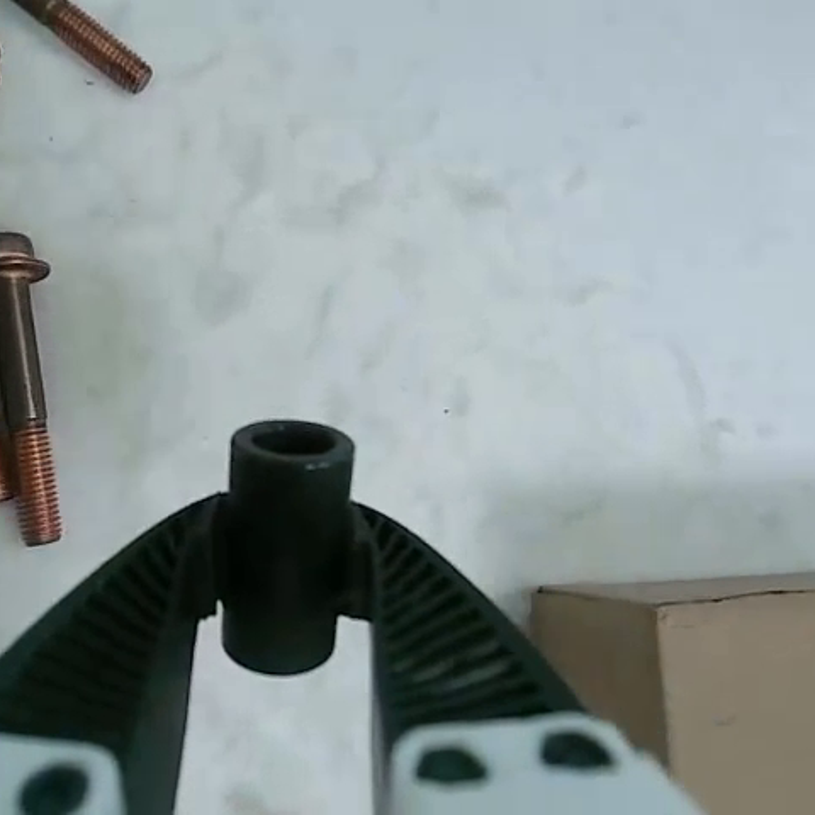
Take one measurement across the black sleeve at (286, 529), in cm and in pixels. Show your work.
Real span ≈ 4.3 cm
Edges: (286, 420), (286, 674)
Span in the image = 674 - 420 = 254 px
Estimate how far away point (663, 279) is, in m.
0.245
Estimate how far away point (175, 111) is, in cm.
21.6
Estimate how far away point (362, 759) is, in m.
0.197
